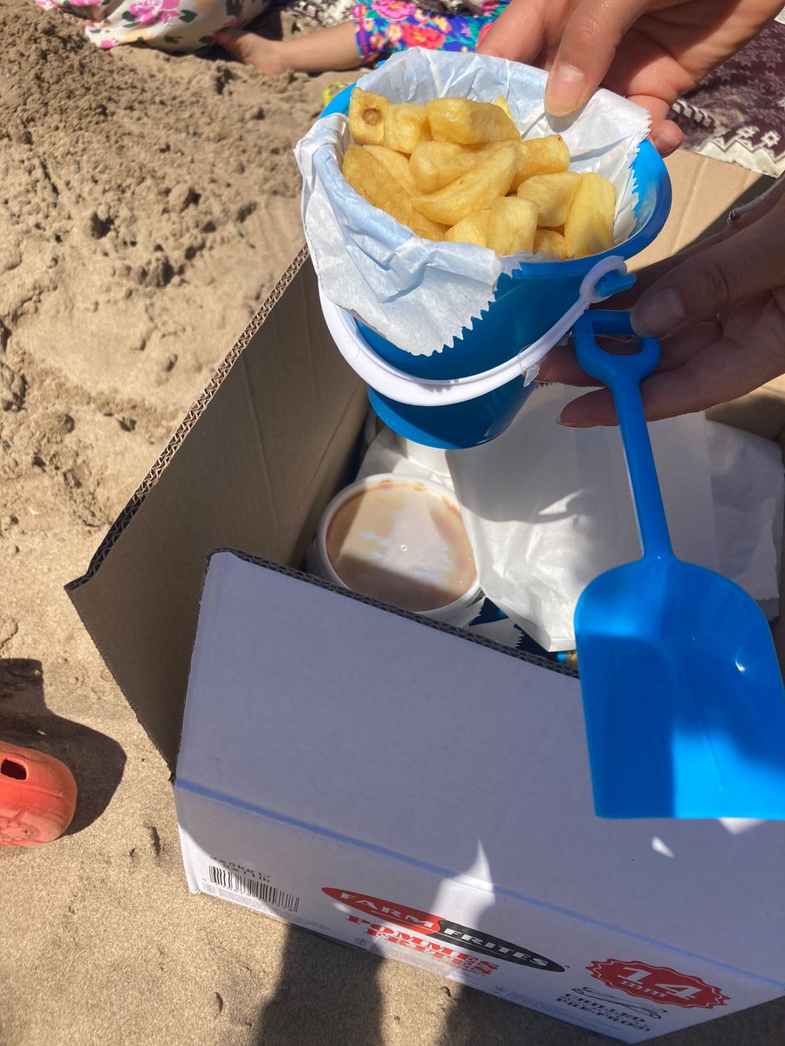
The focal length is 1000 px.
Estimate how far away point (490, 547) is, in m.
0.545
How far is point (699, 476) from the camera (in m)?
0.537
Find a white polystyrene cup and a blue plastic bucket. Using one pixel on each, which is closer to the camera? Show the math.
White polystyrene cup: at (330, 573), depth ~ 54.4 cm
Blue plastic bucket: at (504, 326), depth ~ 37.0 cm
Depths: 37.0 < 54.4
Closer to the camera: blue plastic bucket
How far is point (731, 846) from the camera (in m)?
0.377
